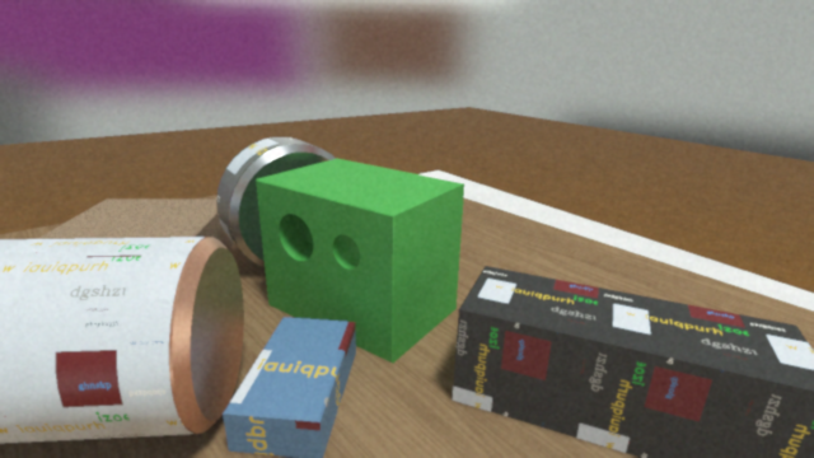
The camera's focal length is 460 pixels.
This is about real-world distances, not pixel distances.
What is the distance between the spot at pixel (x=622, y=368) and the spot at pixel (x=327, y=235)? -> roughly 13.7cm
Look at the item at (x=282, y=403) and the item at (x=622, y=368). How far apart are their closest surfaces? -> roughly 4.8cm
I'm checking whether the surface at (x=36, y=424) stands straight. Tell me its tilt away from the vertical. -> roughly 16°
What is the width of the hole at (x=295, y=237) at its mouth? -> roughly 2.6cm
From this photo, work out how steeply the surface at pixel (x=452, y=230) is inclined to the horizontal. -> roughly 90°
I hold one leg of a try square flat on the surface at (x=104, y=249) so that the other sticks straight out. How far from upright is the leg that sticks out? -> roughly 3°
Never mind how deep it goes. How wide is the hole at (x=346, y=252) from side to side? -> roughly 1.7cm
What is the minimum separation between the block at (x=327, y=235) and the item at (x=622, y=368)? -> roughly 2.7cm
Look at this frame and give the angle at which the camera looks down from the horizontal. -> roughly 22°
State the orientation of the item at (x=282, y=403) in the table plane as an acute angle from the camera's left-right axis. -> roughly 85°
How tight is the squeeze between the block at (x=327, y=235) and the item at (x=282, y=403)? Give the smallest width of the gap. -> roughly 0.5cm
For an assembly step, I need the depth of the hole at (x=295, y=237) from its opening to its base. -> roughly 1.6cm
